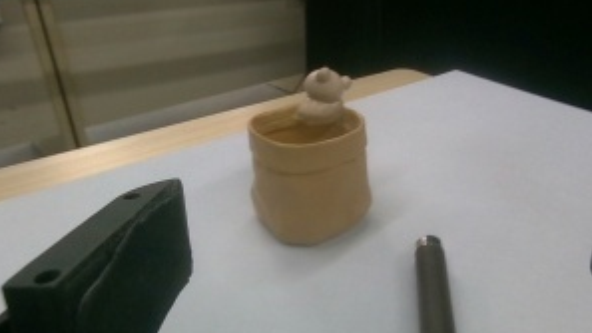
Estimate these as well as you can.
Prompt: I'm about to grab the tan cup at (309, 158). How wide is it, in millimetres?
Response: ~72 millimetres

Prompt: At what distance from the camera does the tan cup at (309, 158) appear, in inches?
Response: ~10.1 inches

